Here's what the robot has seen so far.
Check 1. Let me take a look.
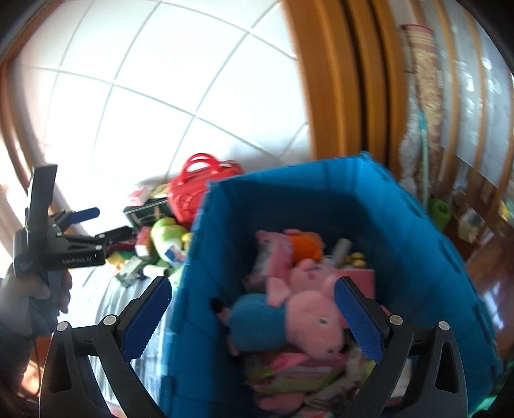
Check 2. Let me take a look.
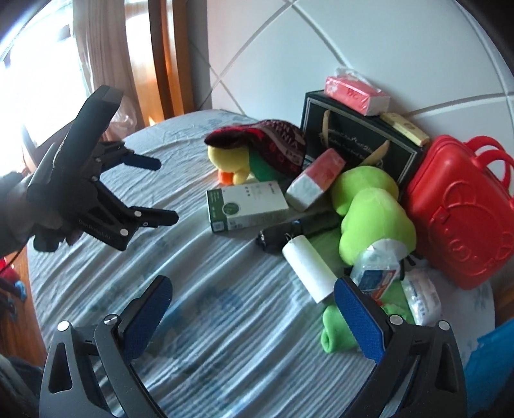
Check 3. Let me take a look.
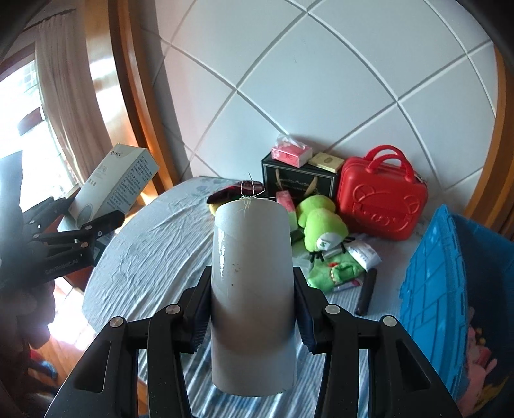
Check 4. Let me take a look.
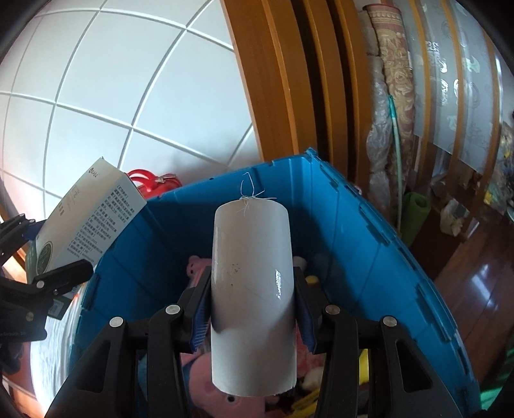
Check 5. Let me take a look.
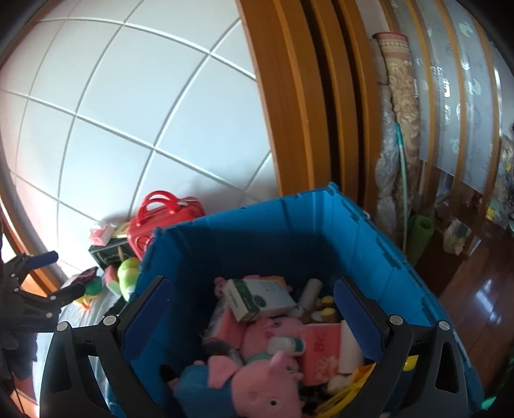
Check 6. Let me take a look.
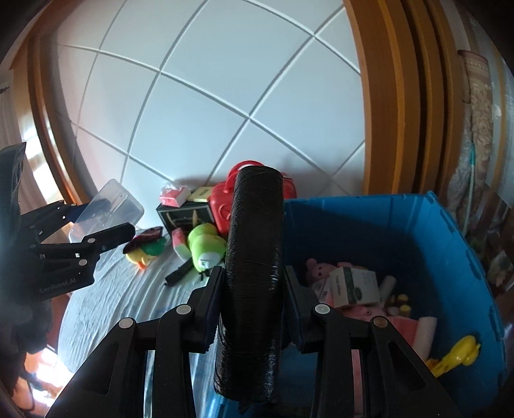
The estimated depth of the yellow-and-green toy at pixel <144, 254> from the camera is 763 mm.
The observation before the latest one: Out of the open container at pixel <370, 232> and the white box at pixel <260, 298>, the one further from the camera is the white box.
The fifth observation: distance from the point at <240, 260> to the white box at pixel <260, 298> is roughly 137 mm
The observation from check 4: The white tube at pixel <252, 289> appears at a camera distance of 84 mm.
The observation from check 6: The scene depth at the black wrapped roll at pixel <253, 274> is 104 mm.
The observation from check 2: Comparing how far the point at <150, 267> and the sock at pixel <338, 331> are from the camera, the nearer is the sock at pixel <338, 331>.
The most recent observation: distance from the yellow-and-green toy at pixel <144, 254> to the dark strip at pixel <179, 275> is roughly 213 mm
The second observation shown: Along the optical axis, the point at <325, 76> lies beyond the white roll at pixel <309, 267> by 133 mm.
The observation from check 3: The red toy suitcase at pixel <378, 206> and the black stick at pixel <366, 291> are 256 mm apart.
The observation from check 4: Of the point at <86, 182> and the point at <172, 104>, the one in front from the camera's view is the point at <86, 182>.
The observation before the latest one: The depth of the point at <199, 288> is 476 mm.
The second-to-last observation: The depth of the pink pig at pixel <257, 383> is 189 mm.
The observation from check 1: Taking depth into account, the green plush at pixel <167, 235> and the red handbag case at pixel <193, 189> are 192 mm apart.
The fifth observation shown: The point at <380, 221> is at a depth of 928 mm.
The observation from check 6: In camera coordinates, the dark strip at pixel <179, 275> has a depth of 688 mm.
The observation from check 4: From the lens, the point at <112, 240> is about 125 mm away.
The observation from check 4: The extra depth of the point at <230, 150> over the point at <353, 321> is 697 mm.
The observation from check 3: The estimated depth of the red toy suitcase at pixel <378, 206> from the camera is 514 mm.
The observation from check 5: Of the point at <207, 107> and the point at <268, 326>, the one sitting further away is the point at <207, 107>.
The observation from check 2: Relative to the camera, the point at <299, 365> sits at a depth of 215 mm.
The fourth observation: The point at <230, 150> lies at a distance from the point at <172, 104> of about 295 mm.
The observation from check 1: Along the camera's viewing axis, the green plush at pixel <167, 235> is 683 mm out.
